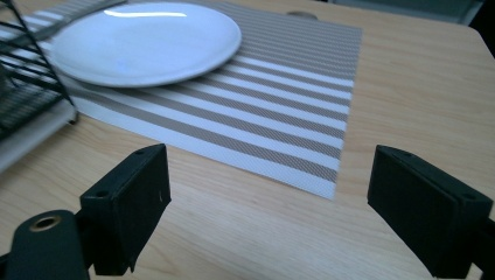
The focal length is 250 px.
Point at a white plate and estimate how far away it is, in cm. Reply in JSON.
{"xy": [152, 43], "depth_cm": 29.9}
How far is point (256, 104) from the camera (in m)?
0.23
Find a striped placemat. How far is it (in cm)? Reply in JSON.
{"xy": [257, 114], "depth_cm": 22.4}
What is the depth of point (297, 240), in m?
0.15
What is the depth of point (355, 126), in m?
0.22
